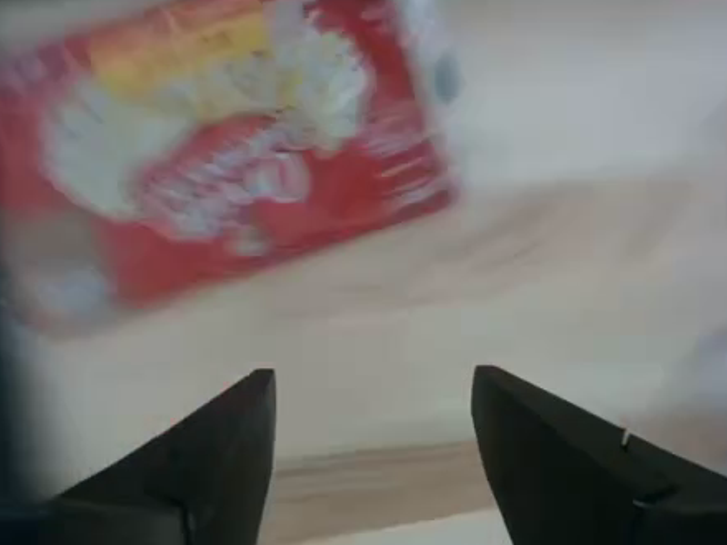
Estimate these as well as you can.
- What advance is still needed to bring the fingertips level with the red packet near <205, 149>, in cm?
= 10.1
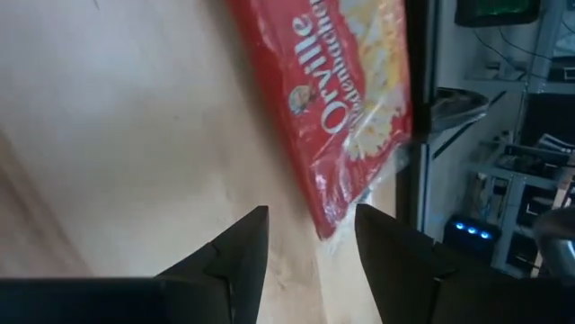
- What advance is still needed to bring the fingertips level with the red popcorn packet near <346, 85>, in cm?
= 4.3
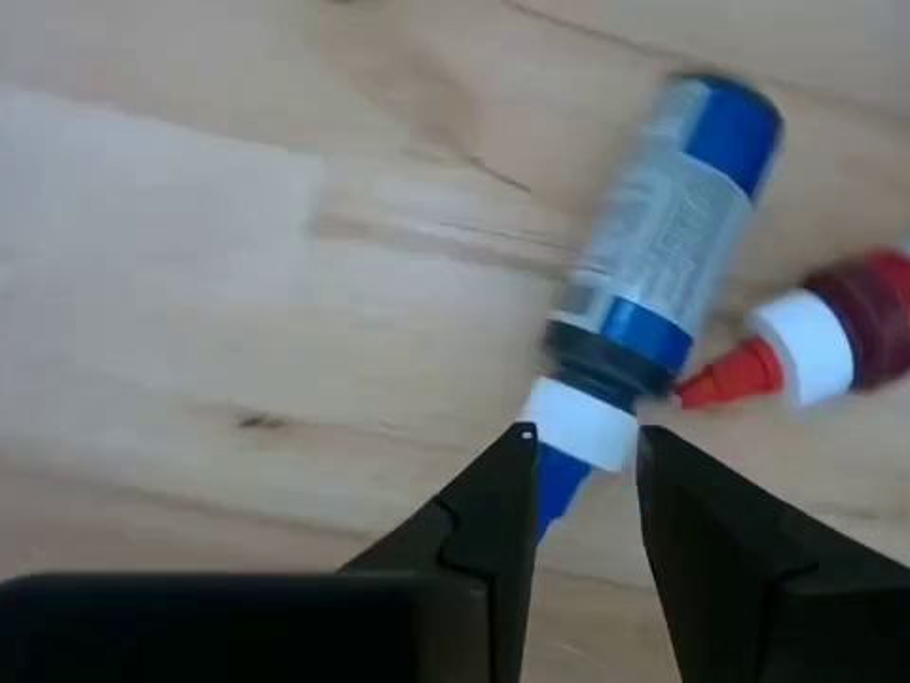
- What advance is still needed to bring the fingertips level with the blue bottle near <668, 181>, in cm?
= 5.3
